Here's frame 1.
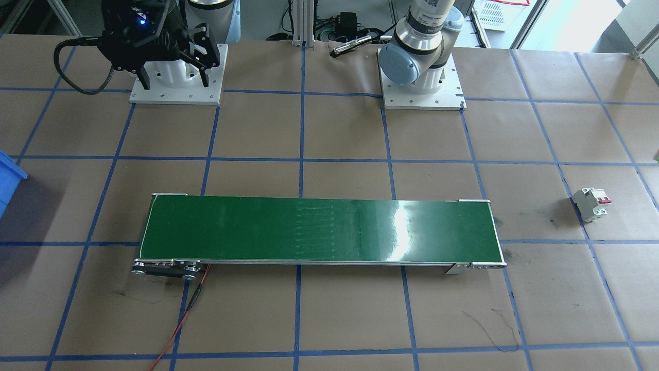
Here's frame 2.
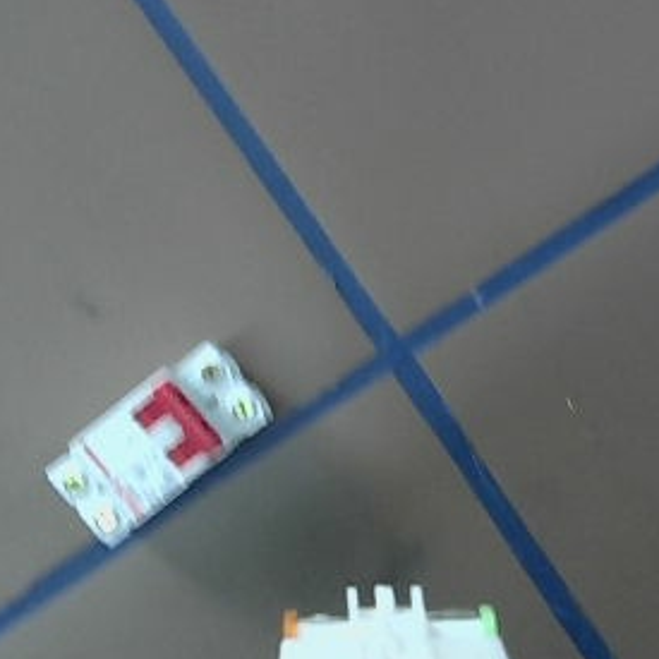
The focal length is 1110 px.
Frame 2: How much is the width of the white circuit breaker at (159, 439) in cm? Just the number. 3.8
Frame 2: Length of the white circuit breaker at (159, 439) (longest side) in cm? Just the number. 8.0
